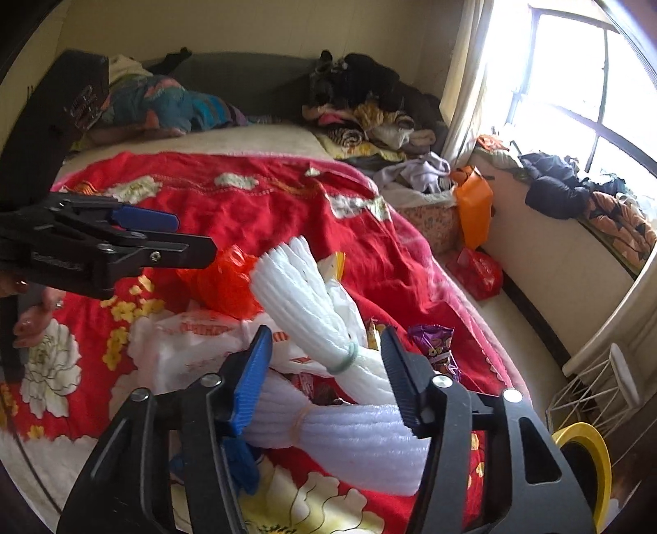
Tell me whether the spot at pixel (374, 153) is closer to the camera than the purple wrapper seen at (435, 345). No
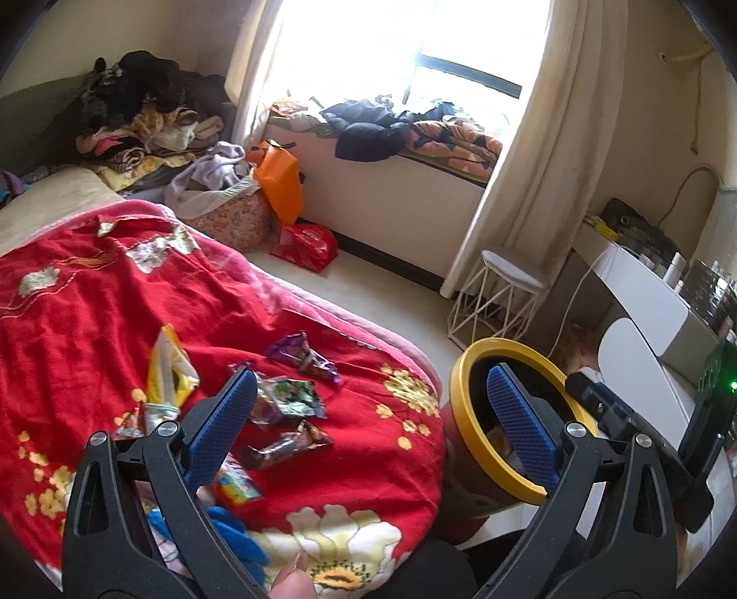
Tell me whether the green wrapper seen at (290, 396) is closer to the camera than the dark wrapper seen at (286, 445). No
